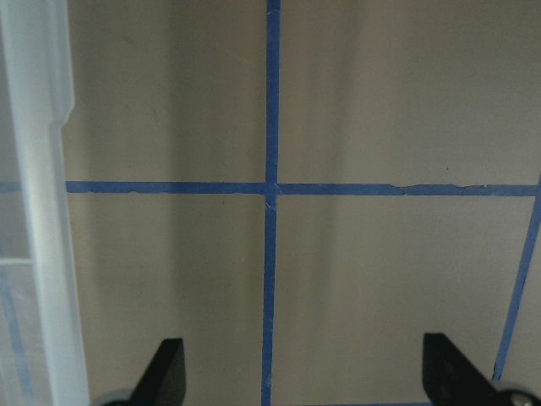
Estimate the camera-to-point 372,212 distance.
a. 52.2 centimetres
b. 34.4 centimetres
b. 34.4 centimetres
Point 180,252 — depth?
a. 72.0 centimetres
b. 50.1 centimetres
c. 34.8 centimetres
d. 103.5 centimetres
c. 34.8 centimetres
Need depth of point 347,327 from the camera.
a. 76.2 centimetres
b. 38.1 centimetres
b. 38.1 centimetres
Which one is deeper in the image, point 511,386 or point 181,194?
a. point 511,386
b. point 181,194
a. point 511,386
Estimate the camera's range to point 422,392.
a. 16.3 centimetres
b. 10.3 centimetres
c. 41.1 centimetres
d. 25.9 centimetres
c. 41.1 centimetres
